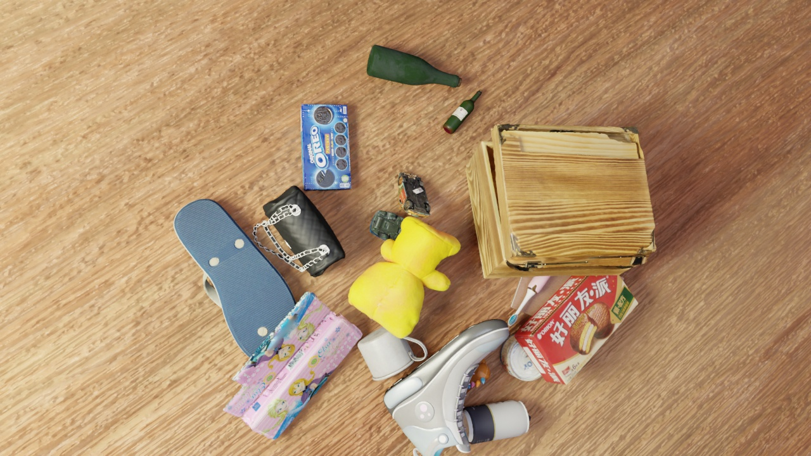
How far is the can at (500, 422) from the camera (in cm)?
105.8
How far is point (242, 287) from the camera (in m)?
0.929
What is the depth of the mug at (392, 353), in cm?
99.6
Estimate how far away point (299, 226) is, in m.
0.893
